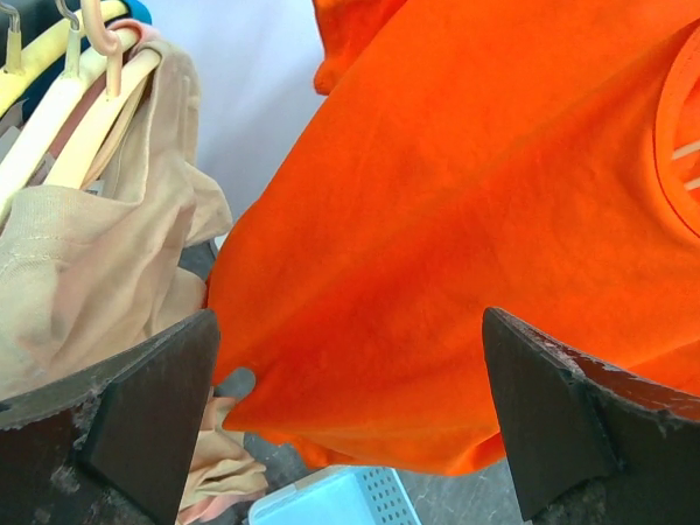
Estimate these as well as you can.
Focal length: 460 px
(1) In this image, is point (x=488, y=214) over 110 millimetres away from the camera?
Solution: Yes.
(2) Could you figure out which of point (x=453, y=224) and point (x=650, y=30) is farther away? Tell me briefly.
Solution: Between point (x=453, y=224) and point (x=650, y=30), the more distant from the lens is point (x=453, y=224).
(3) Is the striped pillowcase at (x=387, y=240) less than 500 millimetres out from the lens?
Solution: I can't see the striped pillowcase here.
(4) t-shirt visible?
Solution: Yes.
